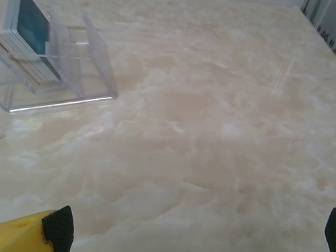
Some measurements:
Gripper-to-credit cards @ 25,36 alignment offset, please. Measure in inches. 5.3 inches to the left, then 1.7 inches up
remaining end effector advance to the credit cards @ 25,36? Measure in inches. Approximately 5.8 inches
